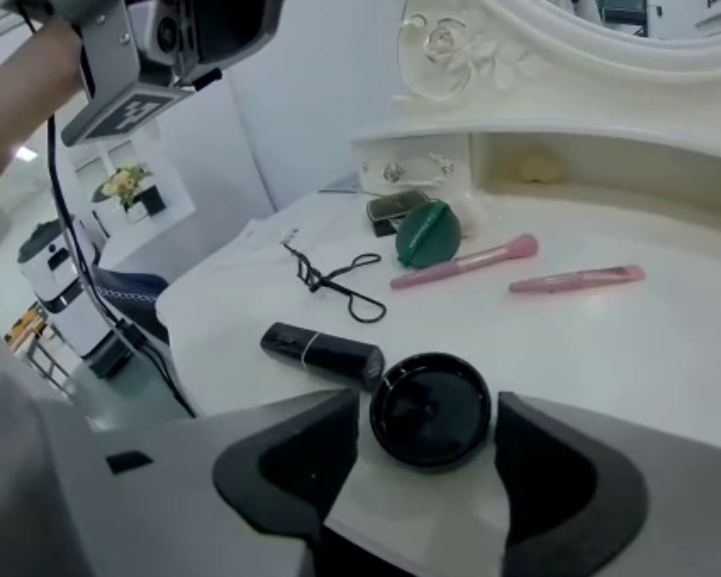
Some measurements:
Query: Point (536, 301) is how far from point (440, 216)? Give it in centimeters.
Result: 9.2 cm
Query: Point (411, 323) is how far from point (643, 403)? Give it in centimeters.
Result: 13.3 cm
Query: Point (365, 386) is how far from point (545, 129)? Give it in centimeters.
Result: 24.8 cm
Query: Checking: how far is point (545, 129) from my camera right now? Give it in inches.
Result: 6.4 in
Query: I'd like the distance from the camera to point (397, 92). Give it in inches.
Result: 13.7 in
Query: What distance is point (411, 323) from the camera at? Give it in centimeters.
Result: 15.6 cm
